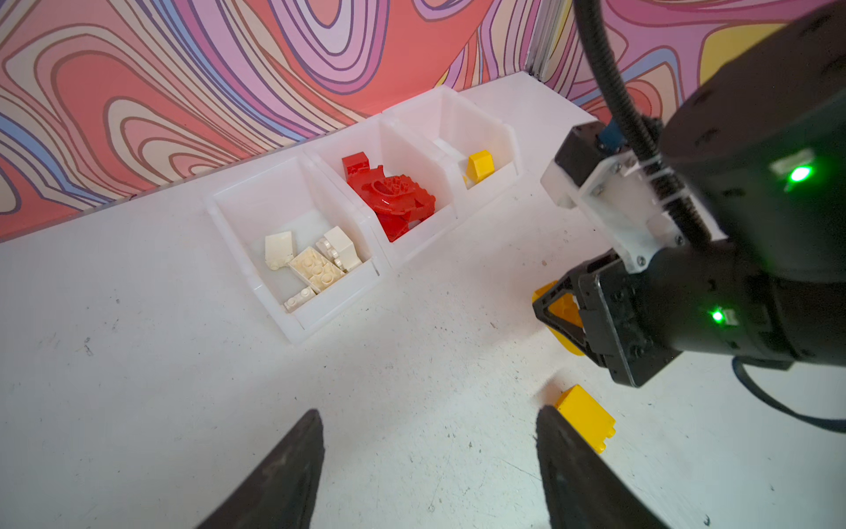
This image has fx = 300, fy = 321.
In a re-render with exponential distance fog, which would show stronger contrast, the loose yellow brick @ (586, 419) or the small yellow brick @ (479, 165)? the loose yellow brick
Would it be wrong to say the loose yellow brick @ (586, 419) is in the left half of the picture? yes
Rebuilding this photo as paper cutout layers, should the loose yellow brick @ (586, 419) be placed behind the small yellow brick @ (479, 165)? no
